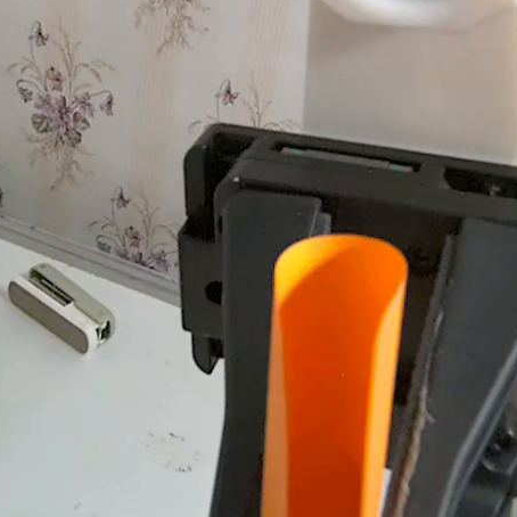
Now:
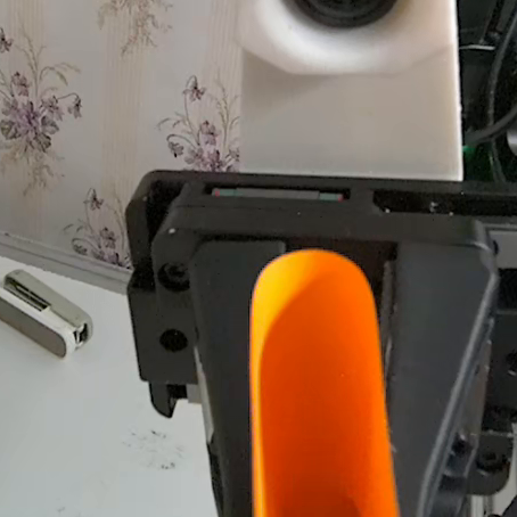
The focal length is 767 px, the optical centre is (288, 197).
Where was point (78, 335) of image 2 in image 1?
[100, 332]
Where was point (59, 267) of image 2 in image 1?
[84, 263]
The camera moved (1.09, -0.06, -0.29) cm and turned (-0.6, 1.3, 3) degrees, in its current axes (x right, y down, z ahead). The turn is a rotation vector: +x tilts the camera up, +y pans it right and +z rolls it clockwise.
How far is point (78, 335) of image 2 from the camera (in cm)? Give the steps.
In image 1: (100, 332)
Lens distortion: small, but non-square pixels can throw off triangulation
Depth ≈ 69.8 cm
